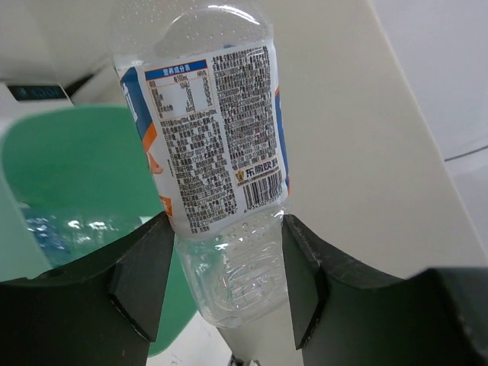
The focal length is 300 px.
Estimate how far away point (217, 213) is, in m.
0.130
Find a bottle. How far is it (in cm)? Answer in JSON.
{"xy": [195, 60], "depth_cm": 10.2}
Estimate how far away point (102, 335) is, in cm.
7.3
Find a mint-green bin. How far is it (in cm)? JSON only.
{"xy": [75, 159], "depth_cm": 36.0}
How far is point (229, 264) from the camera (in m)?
0.153
